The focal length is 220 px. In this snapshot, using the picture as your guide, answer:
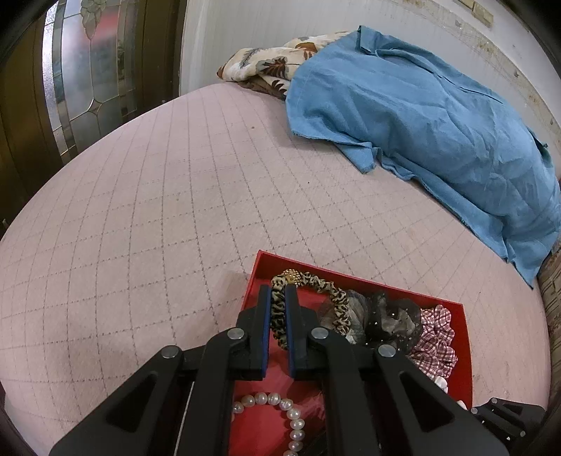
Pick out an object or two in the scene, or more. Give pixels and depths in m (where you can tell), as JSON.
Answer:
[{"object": "rumpled blue cloth", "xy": [420, 116], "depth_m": 0.323}, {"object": "white panelled wall", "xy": [266, 27]}, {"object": "leaded frosted-glass pane", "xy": [87, 70]}]

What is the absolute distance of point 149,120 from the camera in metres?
0.335

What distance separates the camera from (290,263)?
0.159 metres

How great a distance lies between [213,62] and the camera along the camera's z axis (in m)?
0.674

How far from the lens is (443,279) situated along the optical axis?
23.5 centimetres

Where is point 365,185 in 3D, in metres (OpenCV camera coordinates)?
(0.140, -0.081, 0.324)

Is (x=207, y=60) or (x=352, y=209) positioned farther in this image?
(x=207, y=60)

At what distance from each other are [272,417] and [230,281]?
11.4 centimetres

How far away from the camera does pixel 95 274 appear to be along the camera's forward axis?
0.470ft

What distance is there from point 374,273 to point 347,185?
0.150 m

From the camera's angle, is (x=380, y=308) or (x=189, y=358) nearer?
(x=189, y=358)

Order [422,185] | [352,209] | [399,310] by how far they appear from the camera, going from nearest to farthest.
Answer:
1. [399,310]
2. [352,209]
3. [422,185]

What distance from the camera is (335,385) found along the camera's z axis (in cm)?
5.1

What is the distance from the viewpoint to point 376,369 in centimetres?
6.0

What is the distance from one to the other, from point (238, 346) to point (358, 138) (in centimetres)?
42.7

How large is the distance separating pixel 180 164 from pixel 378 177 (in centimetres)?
33.2

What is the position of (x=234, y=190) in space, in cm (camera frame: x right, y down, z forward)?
(-5.2, -5.2, 24.7)

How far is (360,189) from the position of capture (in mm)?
312
